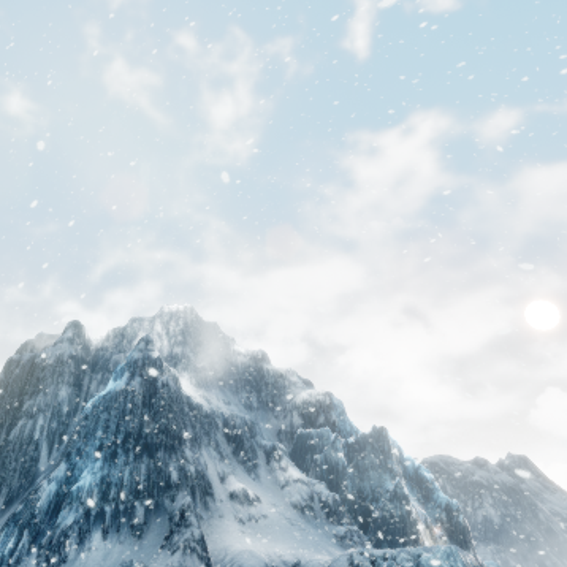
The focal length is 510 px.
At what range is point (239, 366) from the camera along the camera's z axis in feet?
166

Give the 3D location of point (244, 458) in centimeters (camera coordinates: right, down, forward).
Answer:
(-305, 1245, 3707)

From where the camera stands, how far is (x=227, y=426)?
39.6 metres

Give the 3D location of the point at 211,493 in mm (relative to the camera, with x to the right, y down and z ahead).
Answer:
(-4504, 12466, 30976)

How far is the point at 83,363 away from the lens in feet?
151

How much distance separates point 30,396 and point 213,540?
71.7ft

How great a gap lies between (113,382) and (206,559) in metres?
15.6

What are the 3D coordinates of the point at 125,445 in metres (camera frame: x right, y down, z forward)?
(-9.72, 10.01, 30.82)

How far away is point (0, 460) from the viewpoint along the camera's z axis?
35733 mm

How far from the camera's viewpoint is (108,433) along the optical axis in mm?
31181

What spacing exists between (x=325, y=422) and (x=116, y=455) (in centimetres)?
1937

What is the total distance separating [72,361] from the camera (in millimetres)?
43802

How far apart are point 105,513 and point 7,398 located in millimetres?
18701

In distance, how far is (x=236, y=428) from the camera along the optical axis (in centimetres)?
3906

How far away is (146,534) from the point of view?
2677 cm

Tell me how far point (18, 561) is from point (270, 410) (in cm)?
2497

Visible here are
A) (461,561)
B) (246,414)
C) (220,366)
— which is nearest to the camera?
(461,561)

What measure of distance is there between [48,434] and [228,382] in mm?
16857

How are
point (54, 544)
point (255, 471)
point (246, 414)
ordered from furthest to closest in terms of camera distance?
point (246, 414), point (255, 471), point (54, 544)

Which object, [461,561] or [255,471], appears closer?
[461,561]

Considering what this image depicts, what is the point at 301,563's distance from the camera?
2539 cm

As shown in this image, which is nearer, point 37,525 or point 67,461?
point 37,525

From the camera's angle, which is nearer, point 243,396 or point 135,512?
point 135,512
